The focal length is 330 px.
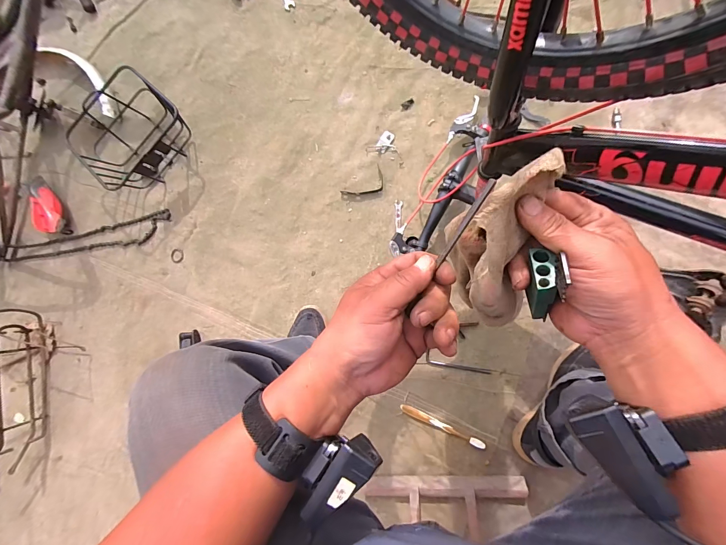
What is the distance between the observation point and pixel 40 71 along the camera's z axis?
3.023 feet

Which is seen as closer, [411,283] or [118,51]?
[411,283]

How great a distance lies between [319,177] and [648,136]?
0.62 meters

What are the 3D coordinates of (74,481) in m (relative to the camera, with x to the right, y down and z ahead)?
(-0.727, 0.525, 0.829)

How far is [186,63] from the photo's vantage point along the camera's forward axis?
89.1cm

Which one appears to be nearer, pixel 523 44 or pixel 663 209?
pixel 523 44

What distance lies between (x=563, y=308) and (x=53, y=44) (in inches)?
53.47

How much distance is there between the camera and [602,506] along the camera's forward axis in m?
0.30

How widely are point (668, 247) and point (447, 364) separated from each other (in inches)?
19.91

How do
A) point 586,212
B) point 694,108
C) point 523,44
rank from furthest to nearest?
point 694,108
point 523,44
point 586,212

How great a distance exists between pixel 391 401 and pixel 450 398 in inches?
5.05

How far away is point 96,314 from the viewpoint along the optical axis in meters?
0.88

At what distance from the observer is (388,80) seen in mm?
817

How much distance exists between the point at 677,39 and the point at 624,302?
0.718ft

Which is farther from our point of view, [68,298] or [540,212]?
[68,298]

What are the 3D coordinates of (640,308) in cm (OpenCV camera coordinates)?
(17.7, 2.3, 21.0)

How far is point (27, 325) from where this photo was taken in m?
0.87

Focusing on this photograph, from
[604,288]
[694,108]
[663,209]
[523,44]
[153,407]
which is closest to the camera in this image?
[604,288]

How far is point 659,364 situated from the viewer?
21.0 centimetres

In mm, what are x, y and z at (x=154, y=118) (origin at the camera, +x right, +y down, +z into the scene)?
(-561, -414, 885)

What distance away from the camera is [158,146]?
77.0 centimetres

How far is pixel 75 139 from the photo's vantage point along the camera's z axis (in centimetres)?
81.2

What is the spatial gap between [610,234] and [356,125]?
703 mm
